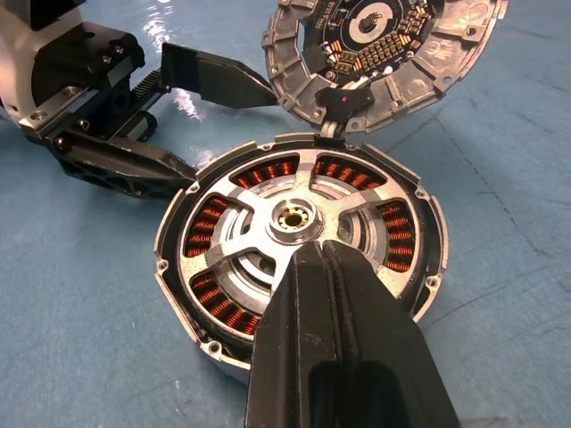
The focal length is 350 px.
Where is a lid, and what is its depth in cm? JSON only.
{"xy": [377, 60], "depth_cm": 13.3}
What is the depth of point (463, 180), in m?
0.162
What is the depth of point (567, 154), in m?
0.164
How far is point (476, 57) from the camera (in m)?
0.116
